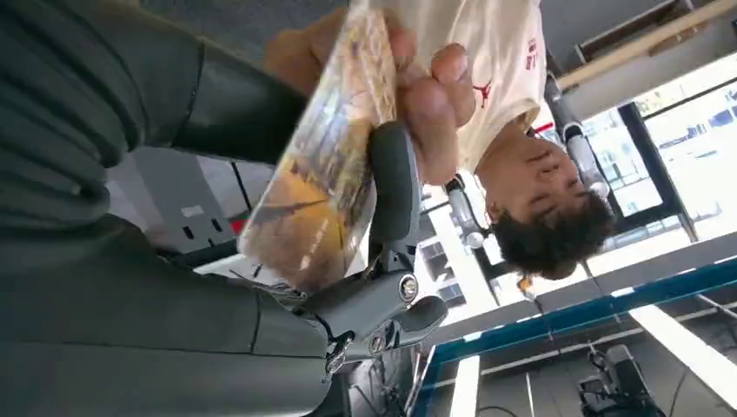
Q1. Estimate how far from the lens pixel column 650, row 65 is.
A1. approx. 2283 mm

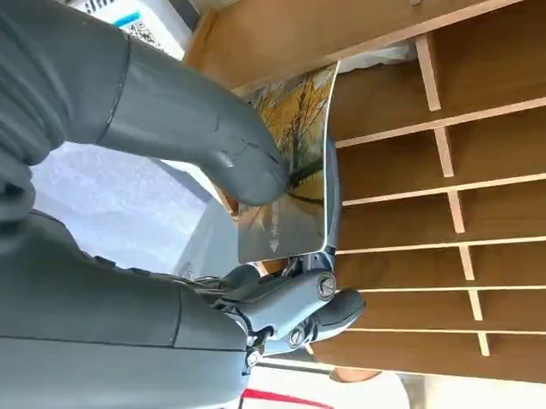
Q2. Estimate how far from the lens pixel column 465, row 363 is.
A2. approx. 203 mm

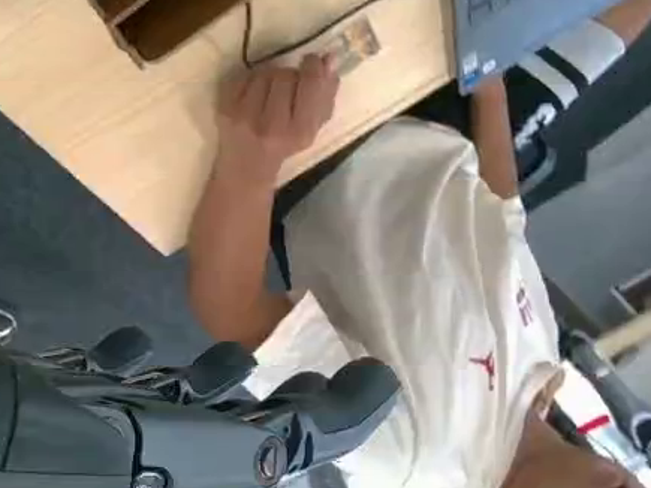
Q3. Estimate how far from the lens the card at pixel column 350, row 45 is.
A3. approx. 610 mm

